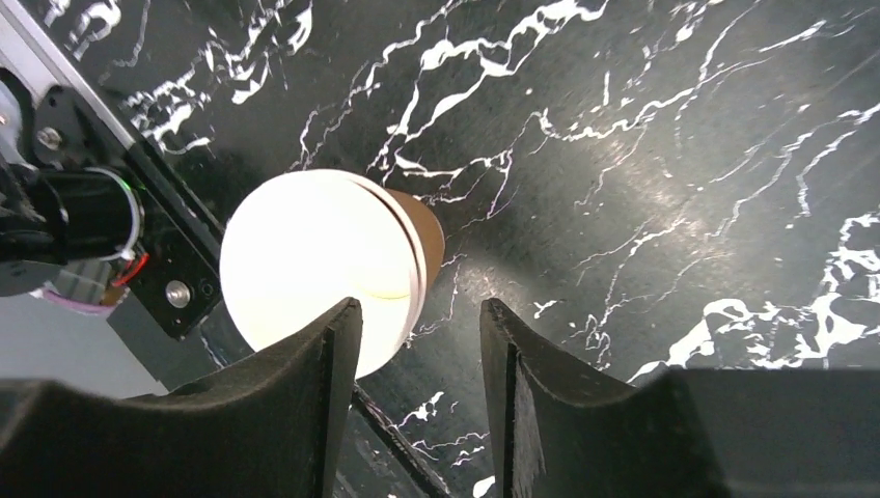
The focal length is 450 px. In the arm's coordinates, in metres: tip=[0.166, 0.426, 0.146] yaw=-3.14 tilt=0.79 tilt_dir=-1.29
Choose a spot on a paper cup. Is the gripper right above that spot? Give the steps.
Paper cup: pixel (323, 260)
Going straight down, the gripper lands at: (482, 257)
Gap right in the image: about -0.047 m
Gap up in the image: about 0.011 m
Image right, in the arm's axes = (cos(yaw), sin(yaw)) = (cos(-3.14), sin(-3.14)) = (-1.000, -0.002)
Image up, in the arm's axes = (-sin(yaw), cos(yaw)) = (0.002, -1.000)
Move = gap right * image right + gap up * image up = -0.047 * (-1.000, -0.002) + 0.011 * (0.002, -1.000) = (0.047, -0.011) m
Target = tip + move = (0.166, 0.426) + (0.047, -0.011) = (0.213, 0.415) m
Length of the move = sqrt(0.047^2 + (-0.011)^2) = 0.048 m
Lined up (within 0.02 m)? 0.048 >= 0.02, so no
